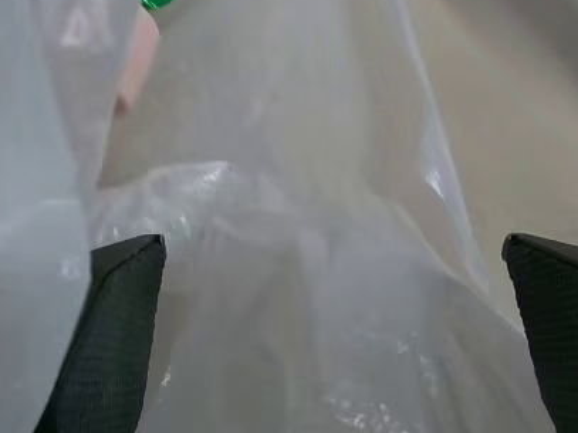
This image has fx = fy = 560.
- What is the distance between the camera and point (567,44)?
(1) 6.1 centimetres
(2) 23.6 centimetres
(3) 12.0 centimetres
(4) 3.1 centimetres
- 2
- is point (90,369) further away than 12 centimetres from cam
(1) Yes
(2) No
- 2
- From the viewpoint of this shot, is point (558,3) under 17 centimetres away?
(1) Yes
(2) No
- 2
